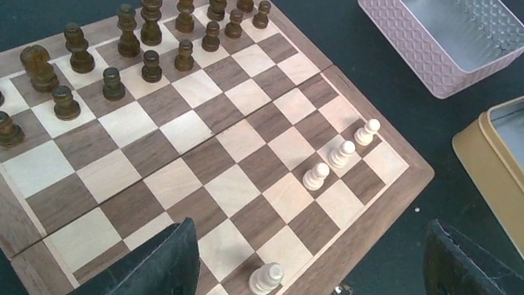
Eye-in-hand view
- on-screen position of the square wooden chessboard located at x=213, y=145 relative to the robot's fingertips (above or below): Above.
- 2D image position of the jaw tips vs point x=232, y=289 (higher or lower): Higher.
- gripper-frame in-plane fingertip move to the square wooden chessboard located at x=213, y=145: 7.8cm to the left, 7.6cm down.
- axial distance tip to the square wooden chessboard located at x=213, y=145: 17.9cm.
